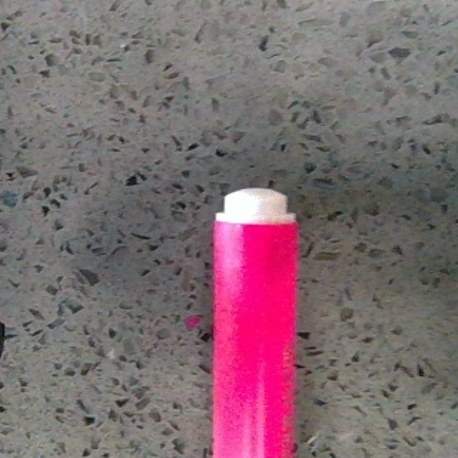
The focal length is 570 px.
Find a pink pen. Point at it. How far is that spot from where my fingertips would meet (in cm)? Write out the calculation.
Where the fingertips would meet: at (222, 309), depth ≈ 10.0 cm
Pink pen: at (255, 238), depth ≈ 10.5 cm
Forward = object depth - fingertip depth = 10.5 - 10.0 = 0.5 cm
Right of the fingertips ≈ 0.6 cm
Down from the fingertips ≈ -1.2 cm
Total distance = √(forward² + right² + down²) = √(0.5² + 0.6² + (-1.2)²) = 1.4 cm
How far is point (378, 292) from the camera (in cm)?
11.3
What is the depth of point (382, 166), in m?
0.113
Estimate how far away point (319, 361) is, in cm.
11.5
